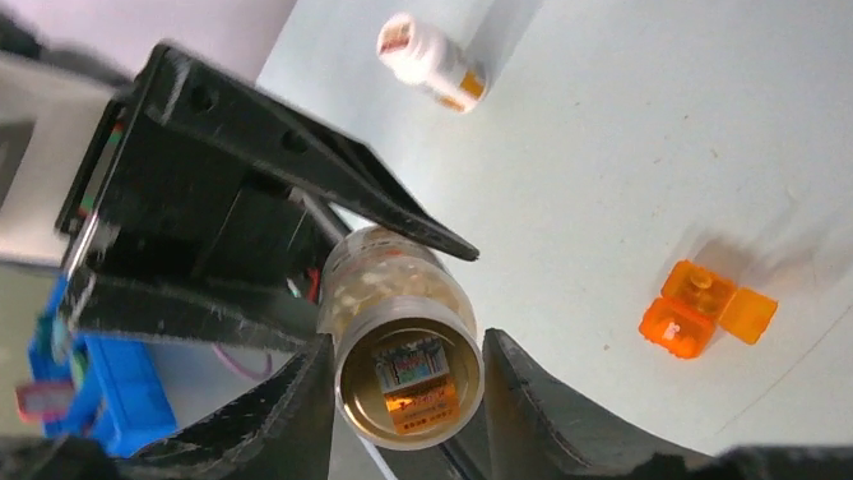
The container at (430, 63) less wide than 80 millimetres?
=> Yes
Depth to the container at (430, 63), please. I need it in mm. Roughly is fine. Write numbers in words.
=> Four hundred forty-two millimetres
